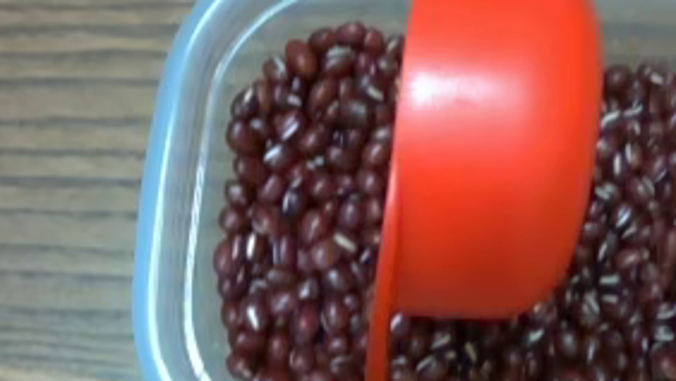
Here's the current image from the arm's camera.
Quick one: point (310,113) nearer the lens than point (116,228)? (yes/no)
yes
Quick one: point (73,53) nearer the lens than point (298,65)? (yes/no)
no
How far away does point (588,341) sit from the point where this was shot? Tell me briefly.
176 millimeters.
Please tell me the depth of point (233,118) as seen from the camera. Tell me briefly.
166 millimeters from the camera.
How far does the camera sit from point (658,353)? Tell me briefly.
173 millimeters.
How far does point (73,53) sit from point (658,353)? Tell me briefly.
~182 millimeters
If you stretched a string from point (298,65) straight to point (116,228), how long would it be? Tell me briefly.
It comes to 82 millimeters.
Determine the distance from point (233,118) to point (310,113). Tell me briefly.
Looks like 19 millimeters.
